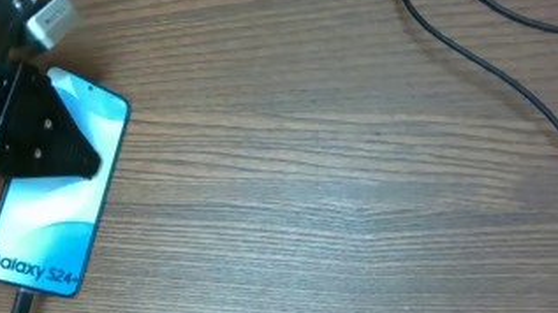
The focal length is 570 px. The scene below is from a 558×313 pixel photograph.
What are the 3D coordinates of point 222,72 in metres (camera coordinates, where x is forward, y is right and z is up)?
(0.456, -0.046, 0.066)

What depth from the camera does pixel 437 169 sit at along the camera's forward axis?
43.2 centimetres

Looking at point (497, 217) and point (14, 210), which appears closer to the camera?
point (14, 210)

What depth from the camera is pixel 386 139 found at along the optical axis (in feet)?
1.441

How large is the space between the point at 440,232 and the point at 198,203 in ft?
0.573

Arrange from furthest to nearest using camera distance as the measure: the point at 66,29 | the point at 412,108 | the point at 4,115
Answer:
the point at 412,108, the point at 66,29, the point at 4,115

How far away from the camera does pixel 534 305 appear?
1.326ft

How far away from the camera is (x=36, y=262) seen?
0.388 meters

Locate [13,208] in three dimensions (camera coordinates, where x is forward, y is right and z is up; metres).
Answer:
(0.388, -0.191, -0.037)

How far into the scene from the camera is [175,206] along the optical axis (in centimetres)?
42.3

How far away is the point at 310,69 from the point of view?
1.498ft

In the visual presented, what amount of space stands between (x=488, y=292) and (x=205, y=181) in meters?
0.212

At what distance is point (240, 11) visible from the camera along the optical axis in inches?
18.60

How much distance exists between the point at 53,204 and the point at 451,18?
33.6cm

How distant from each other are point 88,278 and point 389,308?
216 millimetres

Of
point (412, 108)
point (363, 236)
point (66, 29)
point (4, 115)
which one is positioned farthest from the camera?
point (412, 108)

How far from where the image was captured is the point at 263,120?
0.444 m

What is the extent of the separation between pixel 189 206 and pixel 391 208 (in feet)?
0.482

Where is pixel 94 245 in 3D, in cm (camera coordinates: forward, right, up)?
(41.4, -13.9, -6.7)

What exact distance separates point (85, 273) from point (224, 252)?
105mm

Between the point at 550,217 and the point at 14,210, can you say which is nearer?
the point at 14,210

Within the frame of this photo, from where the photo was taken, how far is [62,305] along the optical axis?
401 mm

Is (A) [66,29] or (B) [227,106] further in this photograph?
(B) [227,106]
